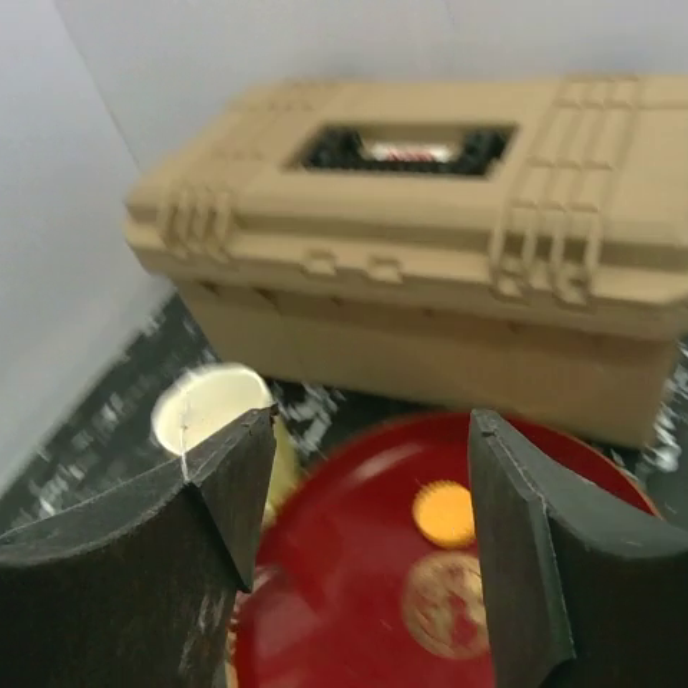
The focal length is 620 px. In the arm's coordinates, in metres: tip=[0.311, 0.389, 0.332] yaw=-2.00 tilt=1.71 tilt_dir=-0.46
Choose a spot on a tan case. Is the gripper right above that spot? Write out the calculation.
Tan case: pixel (505, 287)
Going straight down, the gripper lands: below the image
Gap right in the image ≈ 0.051 m
Gap up in the image ≈ 0.207 m
Image right, in the arm's axes = (cos(yaw), sin(yaw)) = (cos(-2.00), sin(-2.00)) = (-0.416, -0.909)
Image up, in the arm's axes = (-sin(yaw), cos(yaw)) = (0.909, -0.416)
Move = gap right * image right + gap up * image up = 0.051 * (-0.416, -0.909) + 0.207 * (0.909, -0.416) = (0.167, -0.132) m
Goal = tip + move = (0.311, 0.389) + (0.167, -0.132) = (0.478, 0.257) m
Length of the move = sqrt(0.167^2 + (-0.132)^2) = 0.213 m
Lined up (within 0.02 m)? 0.213 >= 0.02, so no
